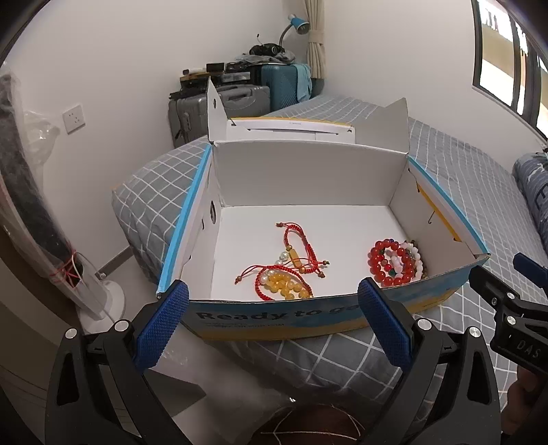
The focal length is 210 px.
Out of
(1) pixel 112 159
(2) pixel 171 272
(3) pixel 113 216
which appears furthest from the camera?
(3) pixel 113 216

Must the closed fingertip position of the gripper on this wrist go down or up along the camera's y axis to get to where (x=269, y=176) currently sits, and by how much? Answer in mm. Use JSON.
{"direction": "up", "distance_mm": 111}

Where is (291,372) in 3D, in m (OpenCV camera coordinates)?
(0.023, 0.184, 0.217)

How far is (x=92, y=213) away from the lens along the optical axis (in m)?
0.67

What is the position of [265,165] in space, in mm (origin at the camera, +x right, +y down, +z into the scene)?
(-12, -90, 311)

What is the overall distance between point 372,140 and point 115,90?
92.6 cm

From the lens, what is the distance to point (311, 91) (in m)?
1.21

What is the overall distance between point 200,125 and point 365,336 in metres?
0.81

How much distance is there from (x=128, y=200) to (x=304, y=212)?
0.39m

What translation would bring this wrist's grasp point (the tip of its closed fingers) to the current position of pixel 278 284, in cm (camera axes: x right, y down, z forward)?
(0.6, 3.8, 12.2)

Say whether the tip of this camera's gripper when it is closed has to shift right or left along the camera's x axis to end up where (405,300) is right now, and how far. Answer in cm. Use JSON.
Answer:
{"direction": "right", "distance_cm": 12.1}

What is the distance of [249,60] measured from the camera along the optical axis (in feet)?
2.70

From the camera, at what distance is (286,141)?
0.29m

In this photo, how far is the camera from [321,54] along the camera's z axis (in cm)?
94.9

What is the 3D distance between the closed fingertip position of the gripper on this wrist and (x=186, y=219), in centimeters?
9.4

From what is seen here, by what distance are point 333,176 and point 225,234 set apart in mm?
198

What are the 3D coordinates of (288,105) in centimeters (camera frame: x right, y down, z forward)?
(8.5, -66.1, 103.3)

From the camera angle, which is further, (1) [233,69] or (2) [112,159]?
(1) [233,69]

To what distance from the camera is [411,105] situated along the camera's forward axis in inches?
35.63

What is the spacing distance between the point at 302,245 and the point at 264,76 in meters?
0.99

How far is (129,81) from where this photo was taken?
0.55m

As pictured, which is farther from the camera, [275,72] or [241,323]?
[275,72]

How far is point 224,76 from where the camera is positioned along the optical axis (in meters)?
0.78

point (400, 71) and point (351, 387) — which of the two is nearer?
point (351, 387)

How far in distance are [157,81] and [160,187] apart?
0.65 meters

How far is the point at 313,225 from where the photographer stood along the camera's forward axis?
0.34 meters

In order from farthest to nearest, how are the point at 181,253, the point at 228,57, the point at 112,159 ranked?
the point at 228,57 → the point at 112,159 → the point at 181,253
